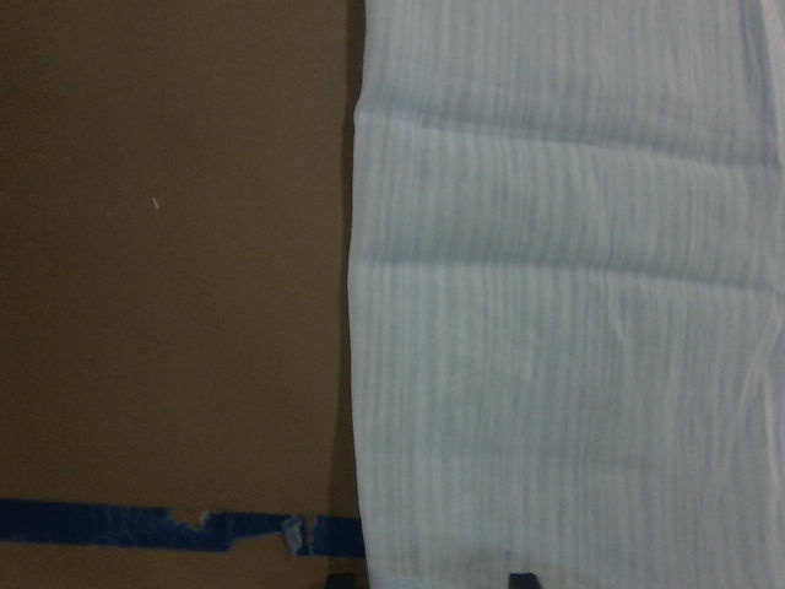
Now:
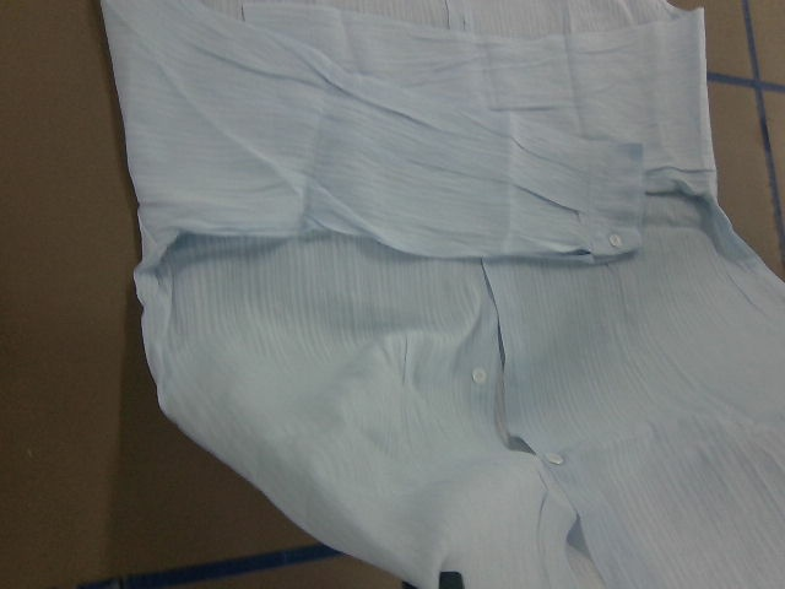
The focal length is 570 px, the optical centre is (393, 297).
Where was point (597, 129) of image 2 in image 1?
out of view
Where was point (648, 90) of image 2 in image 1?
out of view
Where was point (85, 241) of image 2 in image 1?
out of view
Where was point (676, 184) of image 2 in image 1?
out of view
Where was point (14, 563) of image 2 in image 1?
[75, 456]
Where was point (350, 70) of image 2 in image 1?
out of view
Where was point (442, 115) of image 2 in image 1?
out of view
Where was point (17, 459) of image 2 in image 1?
[121, 222]
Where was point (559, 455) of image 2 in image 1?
out of view
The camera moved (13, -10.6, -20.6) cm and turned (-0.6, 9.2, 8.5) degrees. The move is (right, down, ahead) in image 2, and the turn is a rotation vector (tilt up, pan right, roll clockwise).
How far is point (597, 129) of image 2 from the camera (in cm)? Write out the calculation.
Same point in image 1: out of view, so can't triangulate
Estimated depth ≈ 53.4 cm
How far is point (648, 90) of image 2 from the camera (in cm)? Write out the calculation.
Same point in image 1: out of view, so can't triangulate
Estimated depth ≈ 56.3 cm
